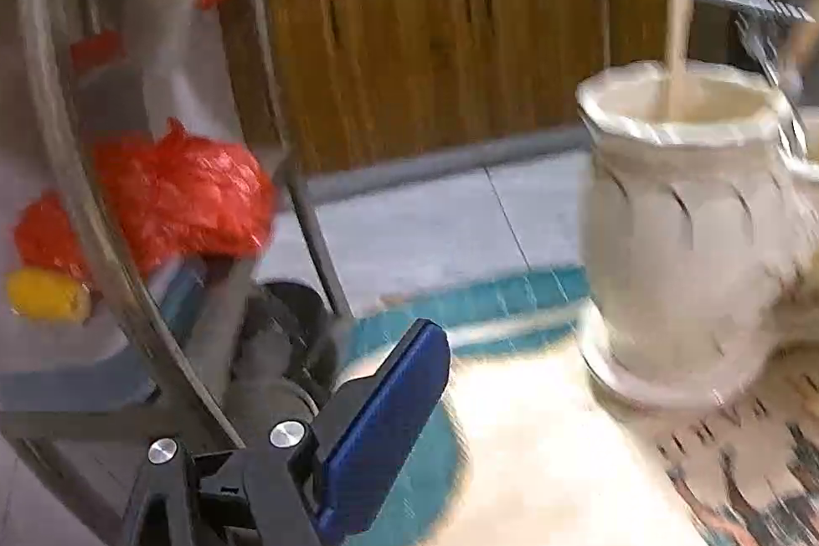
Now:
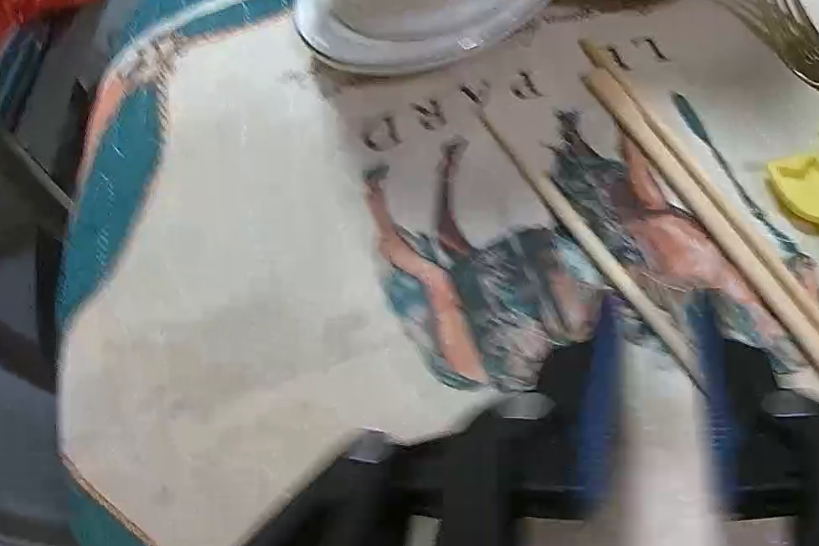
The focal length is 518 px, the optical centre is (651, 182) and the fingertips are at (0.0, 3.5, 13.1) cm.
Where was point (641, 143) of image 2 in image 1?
out of view
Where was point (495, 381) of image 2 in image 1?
out of view
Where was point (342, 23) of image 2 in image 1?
[632, 374]
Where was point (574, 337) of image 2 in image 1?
out of view
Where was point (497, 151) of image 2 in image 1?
[758, 453]
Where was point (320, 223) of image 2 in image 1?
[644, 505]
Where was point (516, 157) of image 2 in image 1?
[771, 455]
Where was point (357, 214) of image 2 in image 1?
[672, 499]
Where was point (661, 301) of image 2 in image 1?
out of view
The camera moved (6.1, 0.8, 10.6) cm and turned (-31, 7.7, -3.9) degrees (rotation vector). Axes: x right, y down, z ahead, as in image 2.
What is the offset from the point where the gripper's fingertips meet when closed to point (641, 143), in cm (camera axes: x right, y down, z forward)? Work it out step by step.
Match in image 1: out of view, so can't triangulate
Depth ≈ 16.4 cm
Right of the camera = (x − centre x) × depth / focal length = (641 − 651) × 16.4 / 518 = -0.3 cm
Down from the camera = (y − centre y) × depth / focal length = (143 − 182) × 16.4 / 518 = -1.2 cm
From the fingertips = (right, down, depth) − fingertips = (-0.3, -1.2, 16.4) − (0.0, 3.5, 13.1) = (-0.3, -4.7, 3.3) cm
Is that point where the fingertips would close? no
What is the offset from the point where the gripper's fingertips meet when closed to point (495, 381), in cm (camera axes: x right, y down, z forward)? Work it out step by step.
Match in image 1: out of view, so can't triangulate
Depth ≈ 11.8 cm
Right of the camera ≈ -3.9 cm
Down from the camera ≈ 4.9 cm
From the fingertips = (right, down, depth) − fingertips = (-3.9, 4.9, 11.8) − (0.0, 3.5, 13.1) = (-3.9, 1.4, -1.3) cm
Is that point where the fingertips would close? maybe
